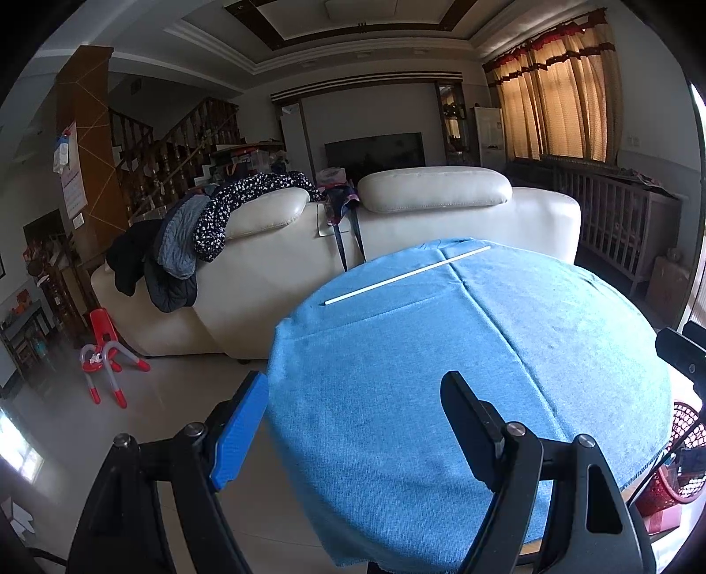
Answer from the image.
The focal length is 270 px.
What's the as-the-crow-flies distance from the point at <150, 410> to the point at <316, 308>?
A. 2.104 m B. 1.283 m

B.

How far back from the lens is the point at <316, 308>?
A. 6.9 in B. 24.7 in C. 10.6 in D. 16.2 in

B.

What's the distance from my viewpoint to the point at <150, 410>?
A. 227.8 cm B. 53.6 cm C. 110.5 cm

C.

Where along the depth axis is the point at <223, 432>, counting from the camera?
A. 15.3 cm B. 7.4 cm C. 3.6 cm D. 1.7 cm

B.

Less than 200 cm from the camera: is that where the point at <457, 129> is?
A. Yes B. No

B.

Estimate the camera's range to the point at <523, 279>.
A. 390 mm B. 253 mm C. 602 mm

C.

